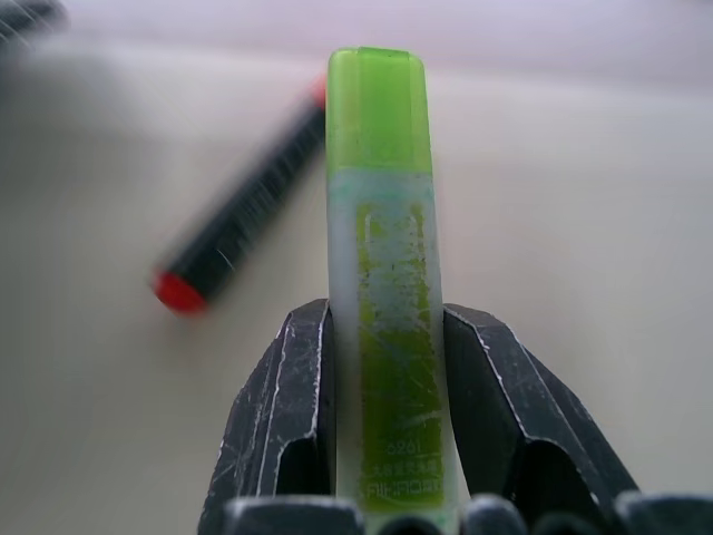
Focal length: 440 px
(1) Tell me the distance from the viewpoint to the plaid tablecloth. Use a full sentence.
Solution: I'd need a view that shows the plaid tablecloth, and this one doesn't.
(2) Point to a highlighter.
Solution: (383, 269)
(3) What's the depth to the spot at pixel (341, 58)? Tell me briefly.
Solution: It's roughly 99 mm from the lens.
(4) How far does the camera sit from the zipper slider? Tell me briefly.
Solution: There isn't a zipper slider in this view.
